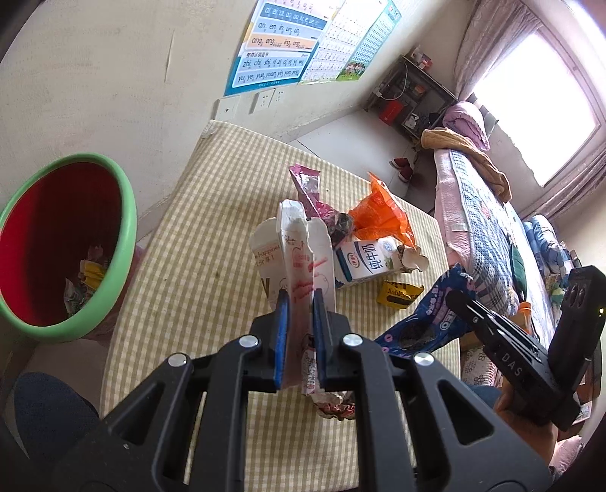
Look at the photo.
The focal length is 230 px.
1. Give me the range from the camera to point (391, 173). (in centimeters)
151.9 centimeters
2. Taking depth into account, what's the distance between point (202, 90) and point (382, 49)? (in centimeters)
136.6 centimeters
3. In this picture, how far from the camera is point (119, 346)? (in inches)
6.2 inches
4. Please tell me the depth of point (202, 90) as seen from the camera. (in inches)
17.5 inches
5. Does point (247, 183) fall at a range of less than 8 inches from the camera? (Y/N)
N
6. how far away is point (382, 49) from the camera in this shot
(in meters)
1.114 meters
